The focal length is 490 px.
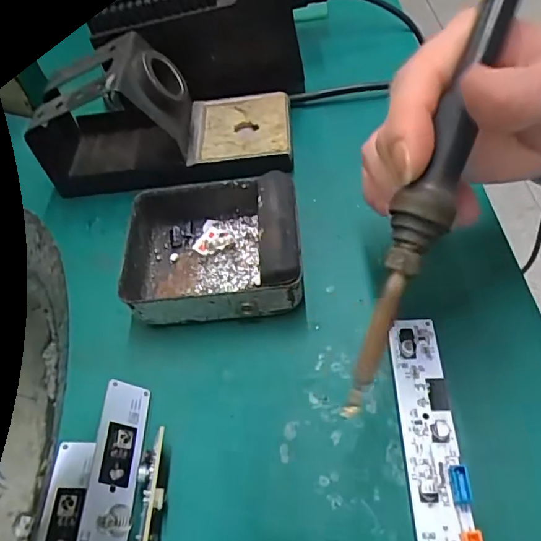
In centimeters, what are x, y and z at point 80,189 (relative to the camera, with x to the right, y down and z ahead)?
(-12.8, -5.5, 33.2)

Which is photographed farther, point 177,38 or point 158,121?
point 177,38

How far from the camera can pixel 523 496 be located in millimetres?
184

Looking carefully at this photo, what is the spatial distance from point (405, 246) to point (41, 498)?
16.9 centimetres

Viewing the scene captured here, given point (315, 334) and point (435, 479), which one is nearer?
point (435, 479)

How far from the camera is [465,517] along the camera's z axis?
18.3 centimetres

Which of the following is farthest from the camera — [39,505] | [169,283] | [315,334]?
[169,283]

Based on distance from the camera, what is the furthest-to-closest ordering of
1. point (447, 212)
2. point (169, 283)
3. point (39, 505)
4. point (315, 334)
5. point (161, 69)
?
1. point (161, 69)
2. point (169, 283)
3. point (315, 334)
4. point (39, 505)
5. point (447, 212)

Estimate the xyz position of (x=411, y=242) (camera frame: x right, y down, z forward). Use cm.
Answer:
(5.0, -1.0, 17.2)

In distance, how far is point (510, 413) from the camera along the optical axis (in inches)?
8.33

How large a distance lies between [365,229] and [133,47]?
181 millimetres

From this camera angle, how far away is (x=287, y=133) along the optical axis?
32.1 centimetres

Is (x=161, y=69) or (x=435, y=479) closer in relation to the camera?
(x=435, y=479)

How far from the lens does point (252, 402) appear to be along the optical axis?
0.757ft

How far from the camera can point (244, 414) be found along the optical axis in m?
0.23

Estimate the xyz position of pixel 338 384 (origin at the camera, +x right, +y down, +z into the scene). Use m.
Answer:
(0.032, 0.054, 0.233)

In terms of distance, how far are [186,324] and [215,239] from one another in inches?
1.92

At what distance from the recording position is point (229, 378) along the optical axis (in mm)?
239

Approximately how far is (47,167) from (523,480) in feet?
1.04

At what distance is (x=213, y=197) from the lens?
0.948 feet

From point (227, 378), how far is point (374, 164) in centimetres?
12.2

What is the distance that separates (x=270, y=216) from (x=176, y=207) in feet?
0.23

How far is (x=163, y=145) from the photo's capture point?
305 millimetres
